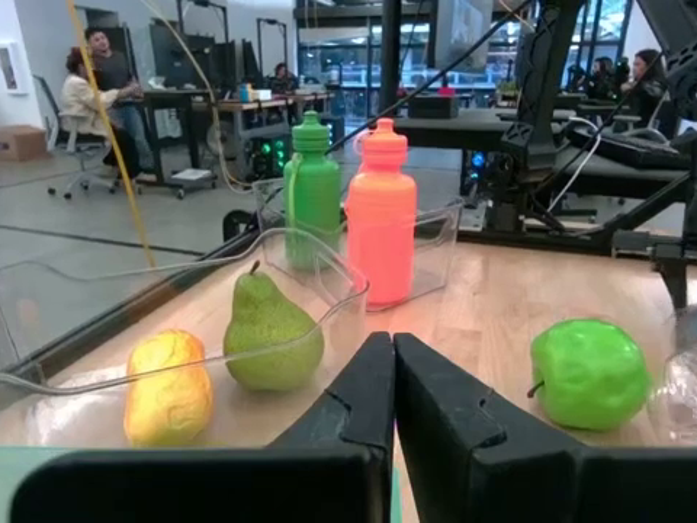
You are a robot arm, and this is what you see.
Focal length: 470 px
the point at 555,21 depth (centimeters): 60.2
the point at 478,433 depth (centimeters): 6.2
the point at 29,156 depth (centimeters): 514.7
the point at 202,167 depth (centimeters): 458.4
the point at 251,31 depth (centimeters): 497.2
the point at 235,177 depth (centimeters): 453.7
